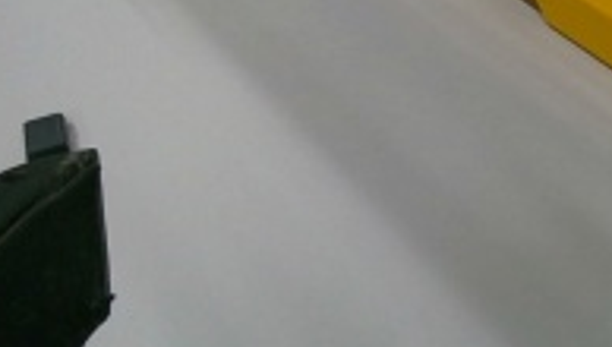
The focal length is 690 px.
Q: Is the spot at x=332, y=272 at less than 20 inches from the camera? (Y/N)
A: Y
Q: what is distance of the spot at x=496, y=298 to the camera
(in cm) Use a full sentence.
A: The estimated depth of the spot at x=496, y=298 from the camera is 21.4 centimetres.
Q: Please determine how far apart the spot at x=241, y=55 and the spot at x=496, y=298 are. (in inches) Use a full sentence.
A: A string stretched from the spot at x=241, y=55 to the spot at x=496, y=298 would measure 5.6 inches.
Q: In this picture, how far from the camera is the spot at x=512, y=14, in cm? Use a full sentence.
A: The camera sees the spot at x=512, y=14 at a depth of 28.5 centimetres.
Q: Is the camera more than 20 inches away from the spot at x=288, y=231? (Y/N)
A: N
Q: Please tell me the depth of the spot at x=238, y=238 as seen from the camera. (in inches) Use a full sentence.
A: Relative to the camera, the spot at x=238, y=238 sits at a depth of 9.3 inches.
